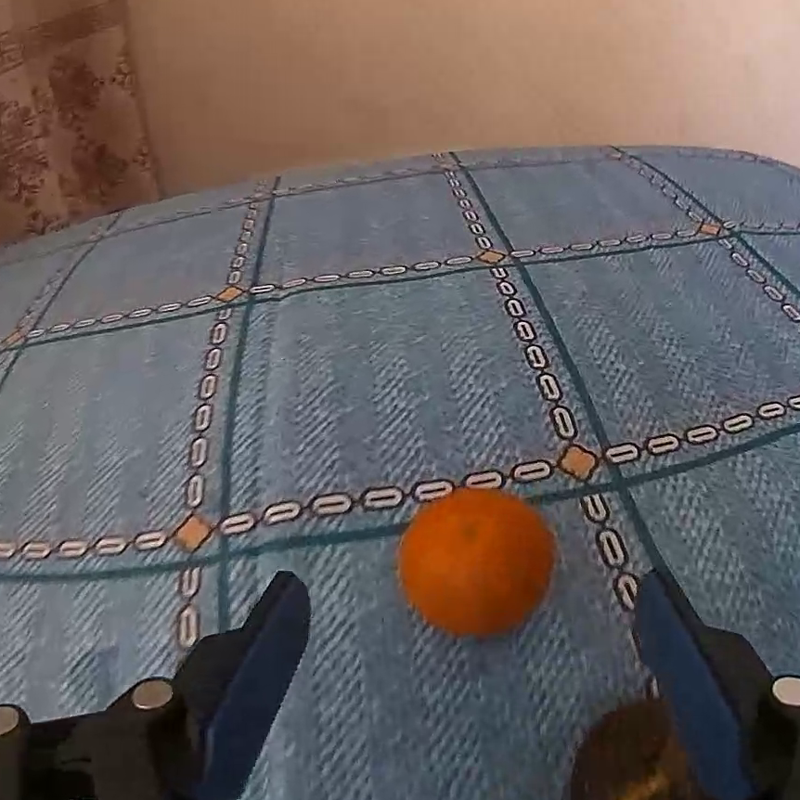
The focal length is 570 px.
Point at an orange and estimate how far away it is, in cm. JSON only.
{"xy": [475, 555], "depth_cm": 13.1}
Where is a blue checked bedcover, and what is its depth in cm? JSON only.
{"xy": [62, 467], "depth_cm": 17.6}
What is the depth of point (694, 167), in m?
0.353
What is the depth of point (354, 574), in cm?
15.7
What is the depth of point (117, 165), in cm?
78.0
